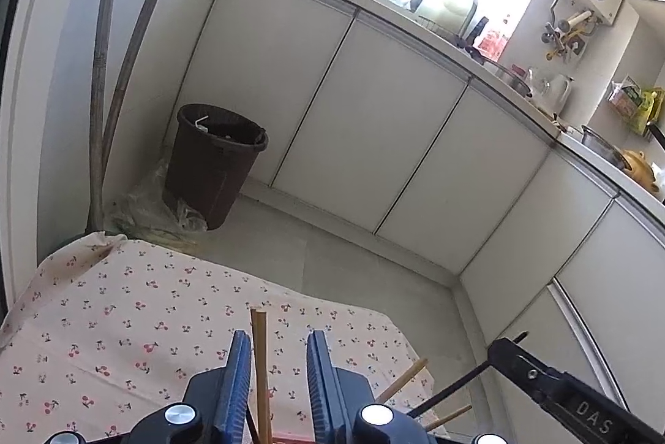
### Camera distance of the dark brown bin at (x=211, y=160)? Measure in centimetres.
92.0 cm

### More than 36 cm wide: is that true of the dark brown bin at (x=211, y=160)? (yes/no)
No

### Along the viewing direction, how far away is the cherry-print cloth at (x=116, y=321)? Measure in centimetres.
42.4 cm

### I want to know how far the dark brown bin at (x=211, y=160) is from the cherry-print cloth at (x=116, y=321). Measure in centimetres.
58.5 cm

